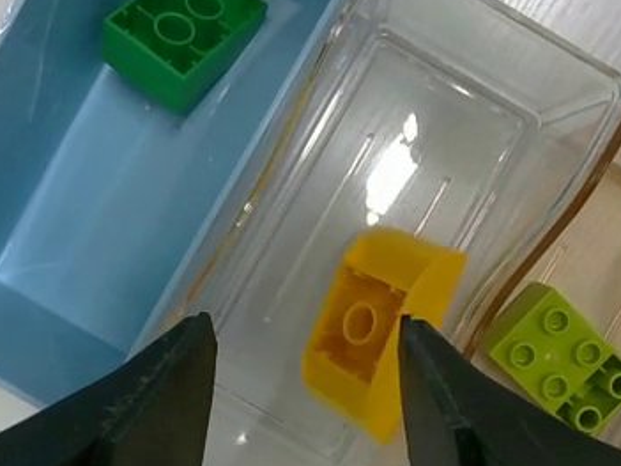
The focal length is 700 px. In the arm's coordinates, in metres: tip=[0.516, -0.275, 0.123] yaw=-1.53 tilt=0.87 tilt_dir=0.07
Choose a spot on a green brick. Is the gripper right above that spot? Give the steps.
Green brick: pixel (174, 41)
Going straight down, the gripper lands at: (323, 303)
Error right in the picture ~ -0.046 m
Error up in the picture ~ 0.084 m
Picture right, in the arm's axes = (cos(yaw), sin(yaw)) = (cos(-1.53), sin(-1.53)) = (0.041, -0.999)
Picture up, in the arm's axes = (-sin(yaw), cos(yaw)) = (0.999, 0.041)
Move = error right * picture right + error up * picture up = -0.046 * (0.041, -0.999) + 0.084 * (0.999, 0.041) = (0.082, 0.049) m
Goal = tip + move = (0.516, -0.275) + (0.082, 0.049) = (0.598, -0.226) m
Length of the move = sqrt(0.082**2 + 0.049**2) = 0.096 m
Lined up (within 0.02 m)? 0.096 >= 0.02, so no
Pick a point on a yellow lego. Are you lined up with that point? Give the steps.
Yellow lego: pixel (393, 273)
Going straight down, the gripper lands at: (323, 303)
Error right in the picture ~ 0.022 m
Error up in the picture ~ 0.010 m
Picture right, in the arm's axes = (cos(yaw), sin(yaw)) = (cos(-1.53), sin(-1.53)) = (0.041, -0.999)
Picture up, in the arm's axes = (-sin(yaw), cos(yaw)) = (0.999, 0.041)
Move = error right * picture right + error up * picture up = 0.022 * (0.041, -0.999) + 0.010 * (0.999, 0.041) = (0.011, -0.022) m
Goal = tip + move = (0.516, -0.275) + (0.011, -0.022) = (0.527, -0.297) m
Length of the move = sqrt(0.011**2 + (-0.022)**2) = 0.025 m
Lined up (within 0.02 m)? 0.025 >= 0.02, so no
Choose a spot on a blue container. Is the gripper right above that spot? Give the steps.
Blue container: pixel (43, 241)
Going straight down, the gripper lands at: (323, 303)
Error right in the picture ~ -0.102 m
Error up in the picture ~ 0.021 m
Picture right, in the arm's axes = (cos(yaw), sin(yaw)) = (cos(-1.53), sin(-1.53)) = (0.041, -0.999)
Picture up, in the arm's axes = (-sin(yaw), cos(yaw)) = (0.999, 0.041)
Move = error right * picture right + error up * picture up = -0.102 * (0.041, -0.999) + 0.021 * (0.999, 0.041) = (0.017, 0.103) m
Goal = tip + move = (0.516, -0.275) + (0.017, 0.103) = (0.533, -0.172) m
Length of the move = sqrt(0.017**2 + 0.103**2) = 0.104 m
Lined up (within 0.02 m)? 0.104 >= 0.02, so no
